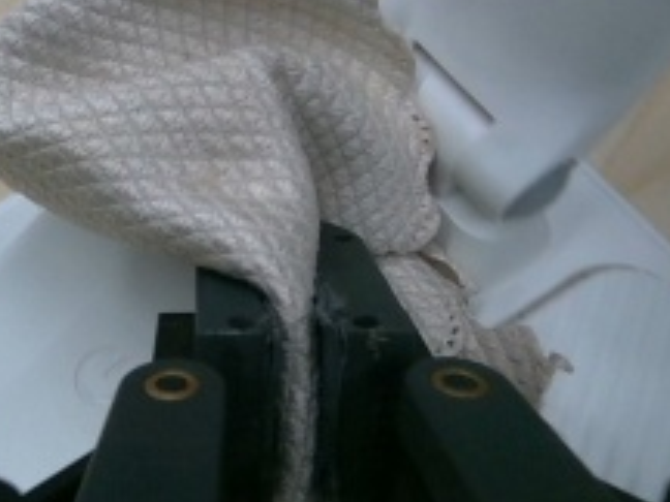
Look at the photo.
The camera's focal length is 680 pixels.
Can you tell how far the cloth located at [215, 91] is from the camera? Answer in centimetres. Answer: Somewhere near 8.9 centimetres.
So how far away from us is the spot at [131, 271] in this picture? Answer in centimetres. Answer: That's 12.3 centimetres.
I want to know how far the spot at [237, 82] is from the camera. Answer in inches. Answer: It's 3.5 inches away.
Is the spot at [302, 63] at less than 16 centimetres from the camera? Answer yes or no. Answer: Yes
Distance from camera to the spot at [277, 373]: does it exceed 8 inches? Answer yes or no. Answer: No
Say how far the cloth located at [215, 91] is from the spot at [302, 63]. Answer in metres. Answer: About 0.013 metres.
